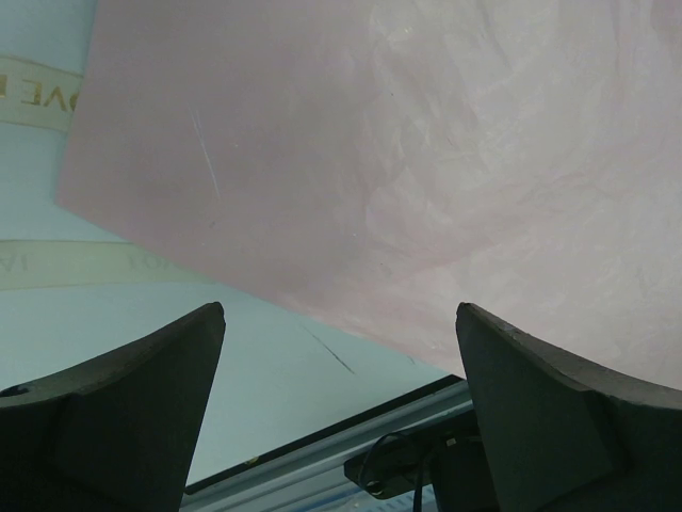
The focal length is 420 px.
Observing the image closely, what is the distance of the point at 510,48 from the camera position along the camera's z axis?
17.3 cm

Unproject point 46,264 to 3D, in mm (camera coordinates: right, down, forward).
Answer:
(-160, 1, 222)

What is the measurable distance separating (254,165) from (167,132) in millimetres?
40

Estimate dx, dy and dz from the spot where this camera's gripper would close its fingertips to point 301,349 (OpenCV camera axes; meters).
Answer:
(-0.027, 0.040, 0.126)

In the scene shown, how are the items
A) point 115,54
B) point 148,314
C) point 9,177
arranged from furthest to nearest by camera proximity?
point 148,314 > point 9,177 > point 115,54

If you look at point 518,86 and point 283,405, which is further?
point 283,405

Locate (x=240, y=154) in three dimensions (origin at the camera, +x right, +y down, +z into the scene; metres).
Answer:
(-0.048, -0.050, 0.194)

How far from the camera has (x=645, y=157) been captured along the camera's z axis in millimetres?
208

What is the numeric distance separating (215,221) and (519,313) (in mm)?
195

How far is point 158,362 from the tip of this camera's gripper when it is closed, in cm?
6.7

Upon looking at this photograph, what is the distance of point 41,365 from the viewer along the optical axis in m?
0.270

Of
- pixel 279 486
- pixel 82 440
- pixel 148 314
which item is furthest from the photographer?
pixel 279 486

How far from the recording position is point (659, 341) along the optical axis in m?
0.292

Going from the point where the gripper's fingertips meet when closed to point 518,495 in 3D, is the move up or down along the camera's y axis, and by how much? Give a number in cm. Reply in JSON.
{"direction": "down", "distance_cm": 3.7}

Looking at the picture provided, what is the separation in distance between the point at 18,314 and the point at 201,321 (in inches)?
7.45

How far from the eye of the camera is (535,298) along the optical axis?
0.262 metres

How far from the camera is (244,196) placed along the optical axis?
0.677 feet

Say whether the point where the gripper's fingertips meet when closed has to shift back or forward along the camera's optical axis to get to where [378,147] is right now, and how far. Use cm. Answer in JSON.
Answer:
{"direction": "forward", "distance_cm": 4.7}

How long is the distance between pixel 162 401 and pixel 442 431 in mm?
288

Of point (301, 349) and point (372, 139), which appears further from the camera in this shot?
point (301, 349)

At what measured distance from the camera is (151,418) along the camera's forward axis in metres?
0.094

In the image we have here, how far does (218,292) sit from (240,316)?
0.071 ft

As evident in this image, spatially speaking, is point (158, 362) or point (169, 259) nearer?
point (158, 362)

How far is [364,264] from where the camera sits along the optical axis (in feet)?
0.775

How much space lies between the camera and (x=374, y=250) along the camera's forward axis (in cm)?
23.1

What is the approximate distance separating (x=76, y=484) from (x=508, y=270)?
9.04 inches

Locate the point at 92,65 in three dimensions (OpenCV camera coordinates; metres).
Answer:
(-0.102, -0.080, 0.167)
